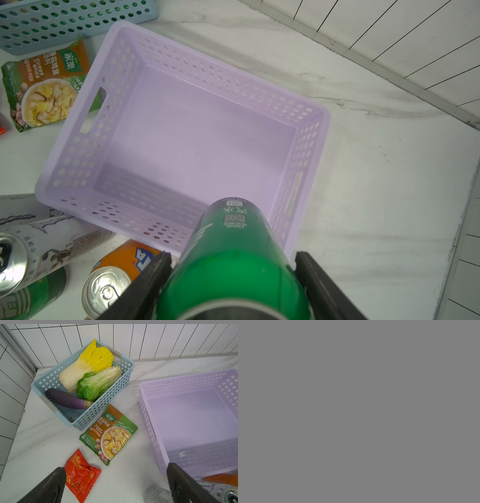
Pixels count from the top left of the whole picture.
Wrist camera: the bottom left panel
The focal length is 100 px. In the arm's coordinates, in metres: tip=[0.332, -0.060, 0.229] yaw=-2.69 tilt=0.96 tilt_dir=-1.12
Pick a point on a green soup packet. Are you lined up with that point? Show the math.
Green soup packet: at (109, 434)
Going straight down, the gripper lands at: (109, 470)
Error right in the picture ≈ 0.001 m
Error up in the picture ≈ 0.093 m
Picture right, in the arm's axes = (cos(yaw), sin(yaw)) = (cos(-2.69), sin(-2.69)) = (-0.900, -0.436)
Picture up, in the arm's axes = (-sin(yaw), cos(yaw)) = (0.436, -0.900)
Move = error right × picture right + error up × picture up = 0.001 × (-0.900, -0.436) + 0.093 × (0.436, -0.900) = (0.040, -0.084) m
Goal = tip + move = (0.332, -0.060) + (0.040, -0.084) = (0.372, -0.144) m
Length of the move = √(0.040² + (-0.084)²) = 0.093 m
Lined up (within 0.02 m)? 0.093 ≥ 0.02, so no
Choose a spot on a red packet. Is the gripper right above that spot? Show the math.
Red packet: at (81, 477)
Going straight down, the gripper lands at: (109, 470)
Error right in the picture ≈ -0.074 m
Error up in the picture ≈ -0.014 m
Picture right, in the arm's axes = (cos(yaw), sin(yaw)) = (cos(-2.69), sin(-2.69)) = (-0.900, -0.436)
Picture up, in the arm's axes = (-sin(yaw), cos(yaw)) = (0.436, -0.900)
Move = error right × picture right + error up × picture up = -0.074 × (-0.900, -0.436) + (-0.014) × (0.436, -0.900) = (0.060, 0.045) m
Goal = tip + move = (0.332, -0.060) + (0.060, 0.045) = (0.392, -0.015) m
Length of the move = √(0.060² + 0.045²) = 0.075 m
Lined up (within 0.02 m)? 0.075 ≥ 0.02, so no
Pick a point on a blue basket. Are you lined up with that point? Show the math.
Blue basket: at (101, 408)
Going straight down, the gripper lands at: (109, 470)
Error right in the picture ≈ -0.030 m
Error up in the picture ≈ 0.177 m
Picture right, in the arm's axes = (cos(yaw), sin(yaw)) = (cos(-2.69), sin(-2.69)) = (-0.900, -0.436)
Picture up, in the arm's axes = (-sin(yaw), cos(yaw)) = (0.436, -0.900)
Move = error right × picture right + error up × picture up = -0.030 × (-0.900, -0.436) + 0.177 × (0.436, -0.900) = (0.104, -0.146) m
Goal = tip + move = (0.332, -0.060) + (0.104, -0.146) = (0.436, -0.206) m
Length of the move = √(0.104² + (-0.146)²) = 0.179 m
Lined up (within 0.02 m)? 0.179 ≥ 0.02, so no
